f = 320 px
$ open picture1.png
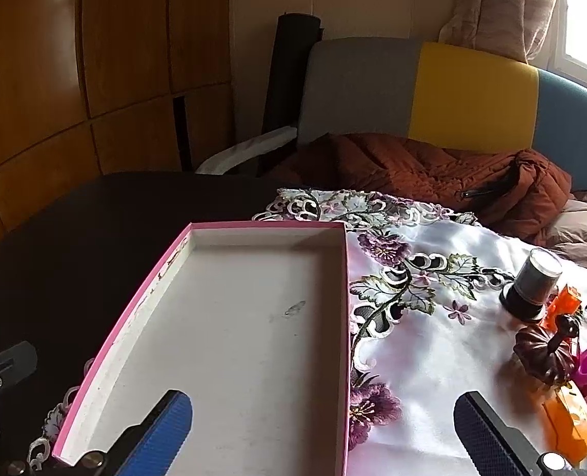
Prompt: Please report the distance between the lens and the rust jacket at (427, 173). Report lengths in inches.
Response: 27.6

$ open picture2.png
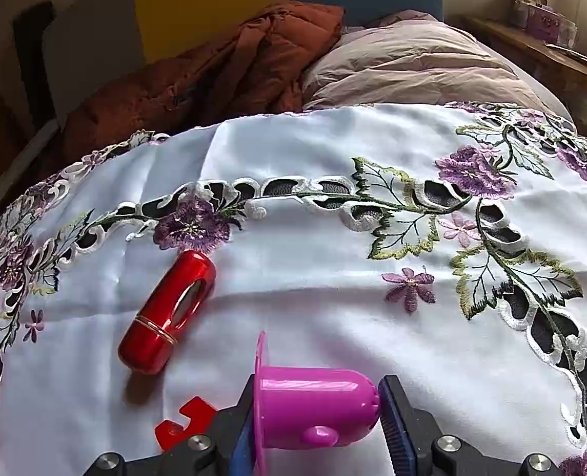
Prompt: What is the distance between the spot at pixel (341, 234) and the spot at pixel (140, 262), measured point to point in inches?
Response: 5.3

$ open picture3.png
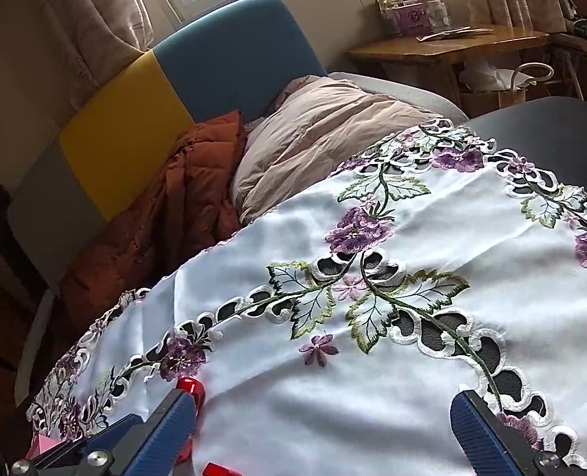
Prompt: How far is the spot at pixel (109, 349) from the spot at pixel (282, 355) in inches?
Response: 10.8

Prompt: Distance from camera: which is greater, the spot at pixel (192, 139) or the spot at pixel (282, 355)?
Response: spot at pixel (192, 139)

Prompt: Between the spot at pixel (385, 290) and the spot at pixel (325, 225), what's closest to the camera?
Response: spot at pixel (385, 290)

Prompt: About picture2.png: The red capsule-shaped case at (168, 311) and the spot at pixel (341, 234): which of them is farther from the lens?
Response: spot at pixel (341, 234)

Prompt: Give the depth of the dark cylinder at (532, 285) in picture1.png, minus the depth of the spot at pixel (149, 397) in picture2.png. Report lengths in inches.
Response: 4.3

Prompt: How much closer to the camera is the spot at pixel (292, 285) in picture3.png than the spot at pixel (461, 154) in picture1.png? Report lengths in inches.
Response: 18.7

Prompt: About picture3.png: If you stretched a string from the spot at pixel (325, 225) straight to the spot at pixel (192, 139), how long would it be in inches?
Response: 17.7

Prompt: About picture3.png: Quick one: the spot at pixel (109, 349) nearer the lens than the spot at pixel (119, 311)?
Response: Yes

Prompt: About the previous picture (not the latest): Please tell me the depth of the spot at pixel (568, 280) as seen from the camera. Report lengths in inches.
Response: 5.6

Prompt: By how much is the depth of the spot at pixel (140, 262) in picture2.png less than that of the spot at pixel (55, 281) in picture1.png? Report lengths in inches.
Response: 6.3

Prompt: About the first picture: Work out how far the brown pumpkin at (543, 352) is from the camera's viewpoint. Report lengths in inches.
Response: 7.1

